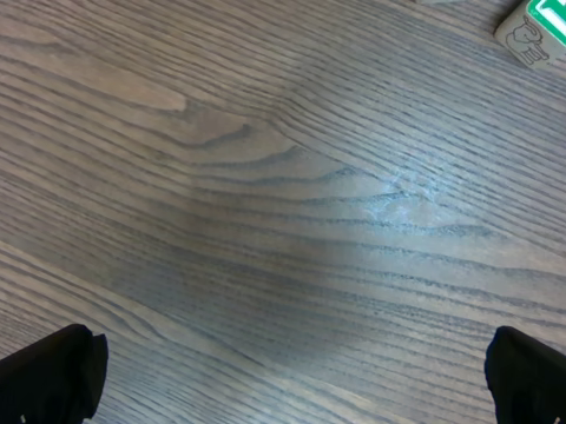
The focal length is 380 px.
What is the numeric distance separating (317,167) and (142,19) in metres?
0.132

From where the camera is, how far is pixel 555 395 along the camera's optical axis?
66mm

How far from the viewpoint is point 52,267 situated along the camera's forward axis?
22.7 cm

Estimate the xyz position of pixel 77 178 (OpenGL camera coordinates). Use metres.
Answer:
(-0.121, 0.020, -0.224)

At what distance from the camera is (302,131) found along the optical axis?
0.216 m

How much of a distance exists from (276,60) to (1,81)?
0.533 feet

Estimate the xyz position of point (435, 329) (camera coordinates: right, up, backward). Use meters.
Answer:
(0.087, -0.067, -0.218)

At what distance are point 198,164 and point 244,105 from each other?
0.139 ft

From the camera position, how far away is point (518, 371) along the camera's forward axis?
3.00 inches

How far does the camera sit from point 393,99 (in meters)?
0.213

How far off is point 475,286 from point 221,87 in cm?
18.3

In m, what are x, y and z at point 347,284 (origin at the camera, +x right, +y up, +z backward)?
(0.037, -0.041, -0.219)

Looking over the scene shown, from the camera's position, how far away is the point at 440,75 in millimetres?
211

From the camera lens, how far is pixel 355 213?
0.217m

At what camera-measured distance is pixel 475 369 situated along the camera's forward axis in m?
0.218

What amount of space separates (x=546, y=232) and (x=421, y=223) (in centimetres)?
7.0

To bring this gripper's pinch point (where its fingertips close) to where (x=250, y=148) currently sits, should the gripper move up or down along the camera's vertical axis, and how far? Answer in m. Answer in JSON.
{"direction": "up", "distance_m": 0.070}

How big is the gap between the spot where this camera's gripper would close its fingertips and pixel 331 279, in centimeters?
12.8

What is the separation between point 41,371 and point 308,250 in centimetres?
15.5

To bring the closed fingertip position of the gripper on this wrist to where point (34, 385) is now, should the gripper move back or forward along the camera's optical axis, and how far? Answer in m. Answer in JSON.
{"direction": "back", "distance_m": 0.018}

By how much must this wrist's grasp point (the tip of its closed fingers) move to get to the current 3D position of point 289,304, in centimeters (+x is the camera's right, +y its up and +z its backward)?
(0.5, -1.9, -12.6)

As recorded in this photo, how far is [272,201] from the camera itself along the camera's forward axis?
21.9 centimetres
